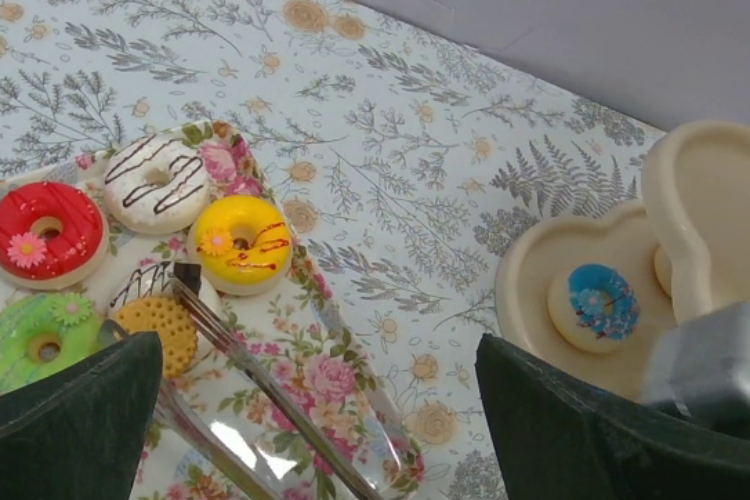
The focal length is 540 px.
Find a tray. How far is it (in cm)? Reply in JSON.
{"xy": [290, 325], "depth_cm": 36.7}
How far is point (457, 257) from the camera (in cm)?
42.4
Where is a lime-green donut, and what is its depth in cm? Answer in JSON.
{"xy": [42, 325], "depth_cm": 30.0}
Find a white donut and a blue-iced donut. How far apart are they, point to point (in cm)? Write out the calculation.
White donut: at (156, 177), depth ≈ 35.8 cm
Blue-iced donut: at (591, 301), depth ≈ 39.4 cm
Offset in the image plane ≈ 31.8 cm
Depth offset = 39.4 − 35.8 = 3.6 cm
Distance = √(offset in the image plane² + depth offset²) = √(31.8² + 3.6²) = 32.0 cm
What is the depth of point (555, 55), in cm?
50.1
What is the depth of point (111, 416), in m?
0.12
